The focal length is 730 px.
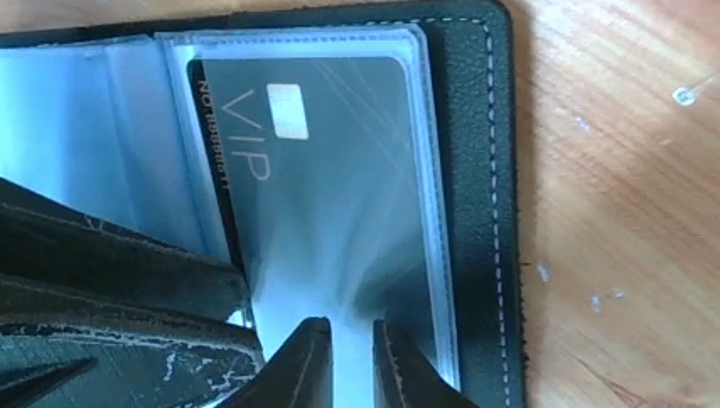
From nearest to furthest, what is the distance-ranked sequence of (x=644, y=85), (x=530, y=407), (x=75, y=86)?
(x=644, y=85), (x=530, y=407), (x=75, y=86)

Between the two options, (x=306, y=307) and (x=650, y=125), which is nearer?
(x=650, y=125)

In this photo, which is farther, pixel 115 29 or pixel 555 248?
pixel 115 29

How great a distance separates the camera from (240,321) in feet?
0.56

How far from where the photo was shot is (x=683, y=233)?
0.396ft

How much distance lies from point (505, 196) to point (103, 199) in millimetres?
102

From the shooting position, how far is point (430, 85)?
0.13m

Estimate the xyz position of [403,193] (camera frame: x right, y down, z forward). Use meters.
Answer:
(0.008, -0.002, 0.135)

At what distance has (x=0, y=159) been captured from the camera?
0.633 feet

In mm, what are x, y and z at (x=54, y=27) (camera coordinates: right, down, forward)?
(-73, -42, 176)

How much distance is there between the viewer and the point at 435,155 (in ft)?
0.43

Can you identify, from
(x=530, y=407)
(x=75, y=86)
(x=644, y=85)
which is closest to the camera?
(x=644, y=85)

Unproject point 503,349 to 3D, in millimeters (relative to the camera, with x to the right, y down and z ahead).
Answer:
(28, 29, 140)

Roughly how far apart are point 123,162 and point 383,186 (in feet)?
0.23

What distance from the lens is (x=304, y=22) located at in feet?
0.45

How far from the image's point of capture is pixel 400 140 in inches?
5.19

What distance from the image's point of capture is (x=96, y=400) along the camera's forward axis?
0.14 meters

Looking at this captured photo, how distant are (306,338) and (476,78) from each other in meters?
0.05

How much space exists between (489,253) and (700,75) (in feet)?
0.15

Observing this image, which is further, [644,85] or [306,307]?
[306,307]

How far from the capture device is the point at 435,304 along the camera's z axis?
0.14 m

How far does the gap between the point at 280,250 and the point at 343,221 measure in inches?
0.76

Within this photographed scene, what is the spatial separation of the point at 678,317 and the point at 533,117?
0.143 ft
